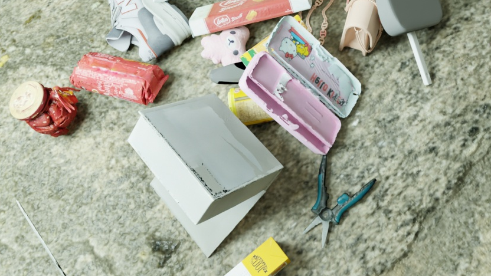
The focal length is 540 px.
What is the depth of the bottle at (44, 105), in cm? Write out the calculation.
Edges: (9, 101), (77, 112)
True size ≈ 12.1 cm
Apparent size = √((77 − 9)² + (112 − 101)²) = 69 px
Distance from the camera = focal length × true size ÷ apparent size = 540 × 12.1 ÷ 69 = 94.7 cm
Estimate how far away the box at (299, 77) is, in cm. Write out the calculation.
Edges: (253, 56), (340, 128)
True size ≈ 18.4 cm
Apparent size = √((340 − 253)² + (128 − 56)²) = 113 px
Distance from the camera = focal length × true size ÷ apparent size = 540 × 18.4 ÷ 113 = 87.9 cm
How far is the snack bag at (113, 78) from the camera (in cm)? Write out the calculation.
Edges: (75, 66), (161, 88)
True size ≈ 15.9 cm
Apparent size = √((161 − 75)² + (88 − 66)²) = 89 px
Distance from the camera = focal length × true size ÷ apparent size = 540 × 15.9 ÷ 89 = 96.5 cm
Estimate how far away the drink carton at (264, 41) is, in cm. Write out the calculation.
Edges: (240, 59), (302, 20)
True size ≈ 12.3 cm
Apparent size = √((302 − 240)² + (59 − 20)²) = 73 px
Distance from the camera = focal length × true size ÷ apparent size = 540 × 12.3 ÷ 73 = 91.0 cm
